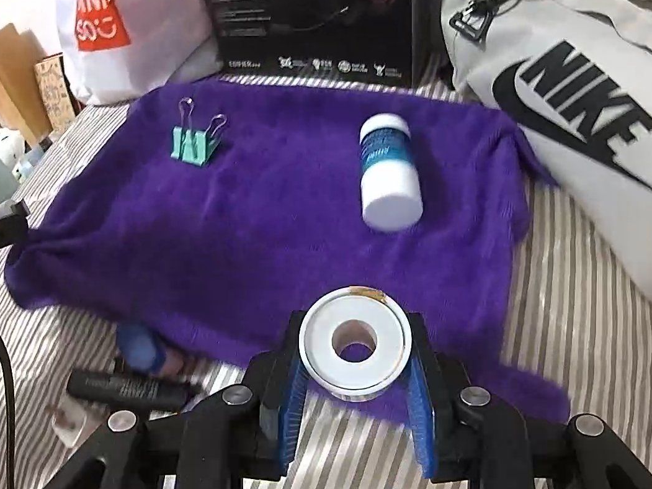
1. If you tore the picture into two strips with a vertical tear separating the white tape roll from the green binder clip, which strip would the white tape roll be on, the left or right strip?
right
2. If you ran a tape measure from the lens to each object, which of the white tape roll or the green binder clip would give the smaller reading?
the white tape roll
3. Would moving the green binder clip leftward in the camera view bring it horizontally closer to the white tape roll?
no
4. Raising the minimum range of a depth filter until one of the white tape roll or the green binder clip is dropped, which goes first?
the white tape roll
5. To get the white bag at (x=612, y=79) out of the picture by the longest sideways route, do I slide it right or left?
left
